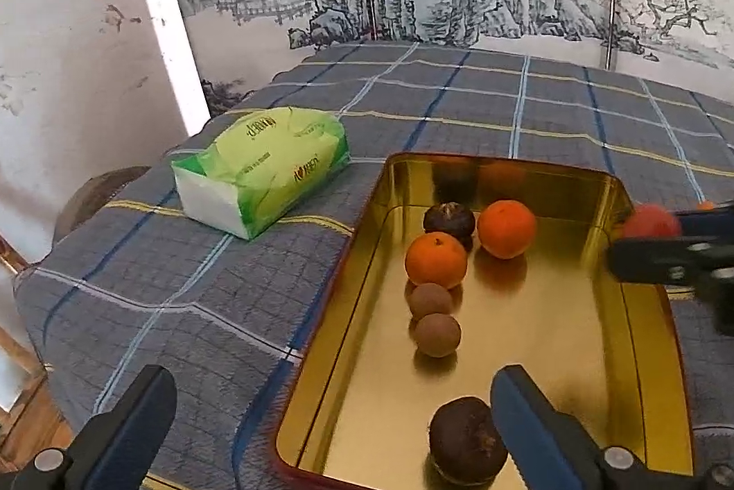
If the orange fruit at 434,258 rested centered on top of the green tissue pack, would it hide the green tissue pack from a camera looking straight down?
no
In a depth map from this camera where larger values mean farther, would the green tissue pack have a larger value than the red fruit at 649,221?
yes
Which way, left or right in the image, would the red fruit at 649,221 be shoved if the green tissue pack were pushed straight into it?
right
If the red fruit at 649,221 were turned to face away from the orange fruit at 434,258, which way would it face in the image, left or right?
right
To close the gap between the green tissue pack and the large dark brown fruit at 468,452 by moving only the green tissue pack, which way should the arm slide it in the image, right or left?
right
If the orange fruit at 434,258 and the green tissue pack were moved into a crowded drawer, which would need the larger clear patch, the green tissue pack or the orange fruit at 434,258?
the green tissue pack
